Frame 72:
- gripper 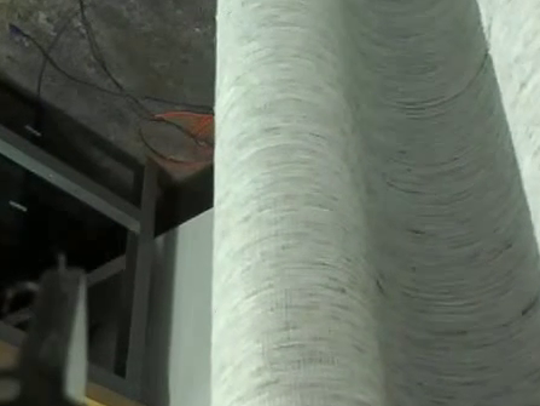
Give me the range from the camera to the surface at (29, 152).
Roughly 7.6ft.

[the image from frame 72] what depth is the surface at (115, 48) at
Roughly 7.5ft.

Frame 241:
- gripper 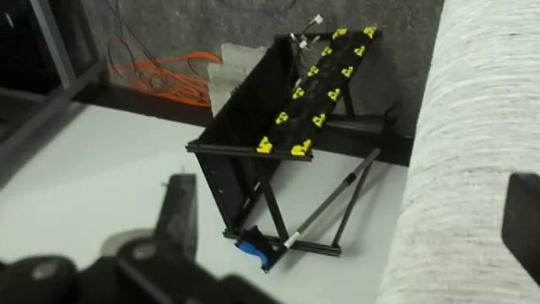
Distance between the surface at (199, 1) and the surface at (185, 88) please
Roughly 1.4ft.

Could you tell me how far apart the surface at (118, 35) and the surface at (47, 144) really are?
Roughly 1.8ft.

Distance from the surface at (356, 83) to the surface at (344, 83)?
Roughly 1.2ft.

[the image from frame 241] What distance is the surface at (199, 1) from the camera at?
Roughly 7.0ft.

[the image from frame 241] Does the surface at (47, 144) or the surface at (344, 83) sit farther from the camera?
The surface at (47, 144).

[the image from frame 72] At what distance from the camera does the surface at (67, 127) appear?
Roughly 8.3ft.

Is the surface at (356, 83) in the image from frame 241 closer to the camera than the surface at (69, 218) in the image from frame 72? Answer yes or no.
Yes.

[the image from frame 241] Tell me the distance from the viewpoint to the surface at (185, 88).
Roughly 8.0ft.

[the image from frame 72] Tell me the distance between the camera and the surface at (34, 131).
Roughly 7.9ft.

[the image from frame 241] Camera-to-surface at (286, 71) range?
Roughly 6.3ft.

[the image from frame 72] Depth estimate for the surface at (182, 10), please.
Roughly 7.2ft.

